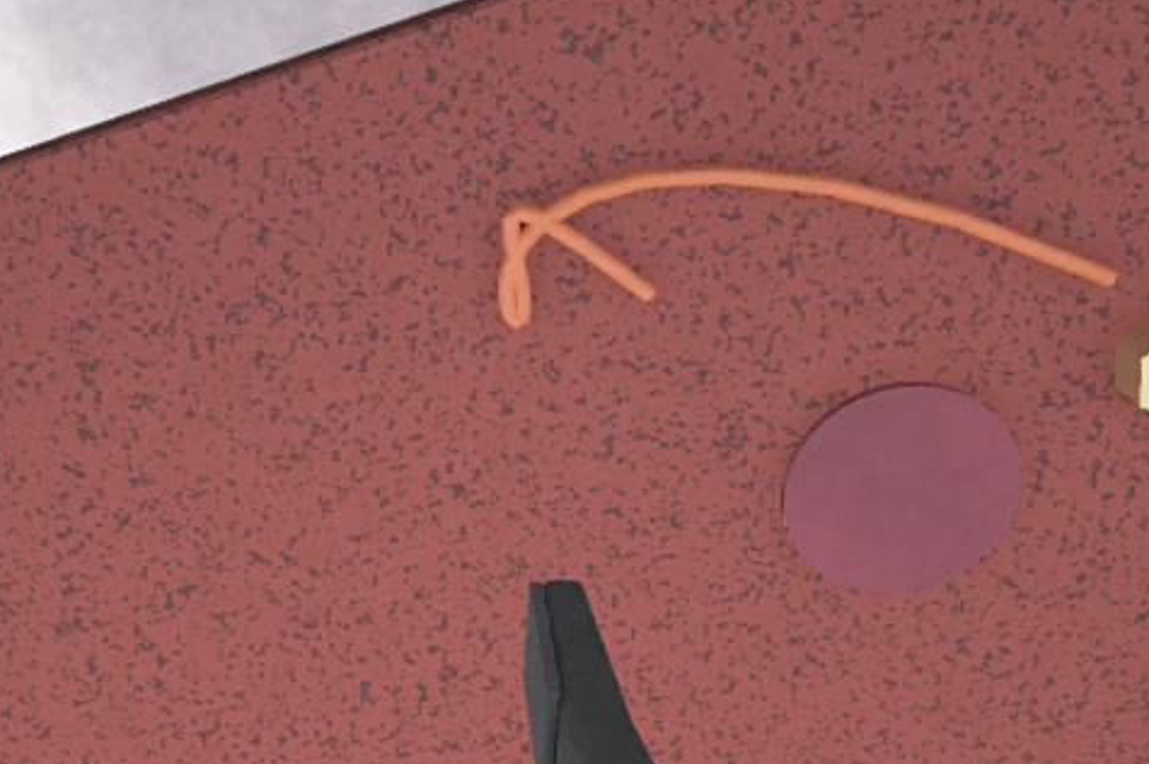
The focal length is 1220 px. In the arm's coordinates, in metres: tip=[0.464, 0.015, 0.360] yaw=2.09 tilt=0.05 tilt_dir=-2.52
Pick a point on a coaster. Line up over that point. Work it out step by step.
Coaster: at (901, 487)
Going straight down, the gripper lands at: (349, 114)
Error right in the picture ≈ 0.207 m
Error up in the picture ≈ -0.137 m
Picture right, in the arm's axes = (cos(yaw), sin(yaw)) = (cos(2.09), sin(2.09)) = (-0.496, 0.868)
Picture up, in the arm's axes = (-sin(yaw), cos(yaw)) = (-0.868, -0.496)
Move = error right * picture right + error up * picture up = 0.207 * (-0.496, 0.868) + (-0.137) * (-0.868, -0.496) = (0.016, 0.248) m
New position = tip + move = (0.464, 0.015) + (0.016, 0.248) = (0.480, 0.263) m
Distance to move = sqrt(0.016^2 + 0.248^2) = 0.249 m
Lined up before moving (within 0.02 m)? 0.249 >= 0.02, so no
